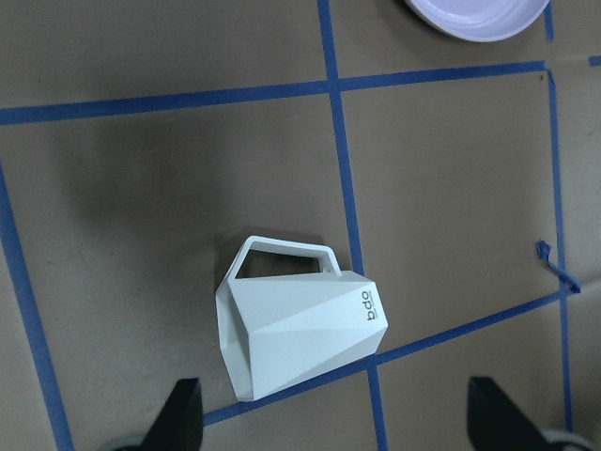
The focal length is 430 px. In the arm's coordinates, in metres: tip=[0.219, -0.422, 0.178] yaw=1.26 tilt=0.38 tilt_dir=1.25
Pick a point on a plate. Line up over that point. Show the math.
Plate: pixel (479, 21)
Spot straight below the gripper: (250, 298)
Offset right in the picture ≈ 0.224 m
Offset up in the picture ≈ 0.214 m
Picture right, in the arm's axes = (cos(yaw), sin(yaw)) = (cos(1.26), sin(1.26)) = (0.306, 0.952)
Picture up, in the arm's axes = (-sin(yaw), cos(yaw)) = (-0.952, 0.306)
Move = offset right * picture right + offset up * picture up = 0.224 * (0.306, 0.952) + 0.214 * (-0.952, 0.306) = (-0.135, 0.279) m
Goal = tip + move = (0.219, -0.422) + (-0.135, 0.279) = (0.084, -0.143) m
Distance to move = sqrt((-0.135)^2 + 0.279^2) = 0.310 m
Lined up before the move (within 0.02 m)? 0.310 >= 0.02, so no
